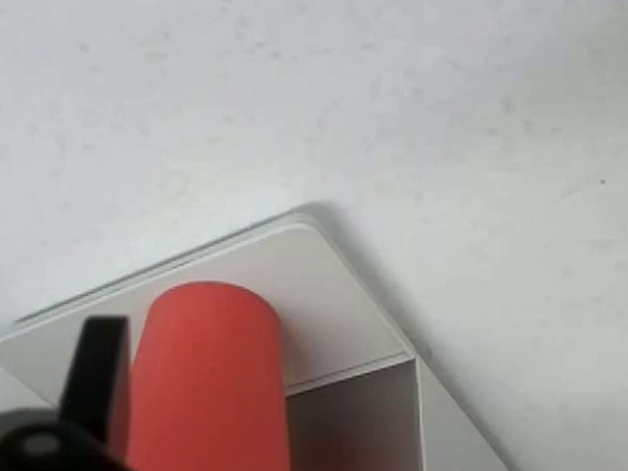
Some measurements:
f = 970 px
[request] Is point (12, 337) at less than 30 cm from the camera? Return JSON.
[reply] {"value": false}
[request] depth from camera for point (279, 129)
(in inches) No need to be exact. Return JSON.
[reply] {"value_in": 15}
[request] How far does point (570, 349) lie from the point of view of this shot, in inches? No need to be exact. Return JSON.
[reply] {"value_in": 18}
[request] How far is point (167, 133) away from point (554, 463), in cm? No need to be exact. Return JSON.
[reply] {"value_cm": 29}
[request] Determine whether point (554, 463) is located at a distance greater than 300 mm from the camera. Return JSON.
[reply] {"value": true}
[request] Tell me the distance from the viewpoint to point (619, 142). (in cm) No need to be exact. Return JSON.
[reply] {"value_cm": 38}
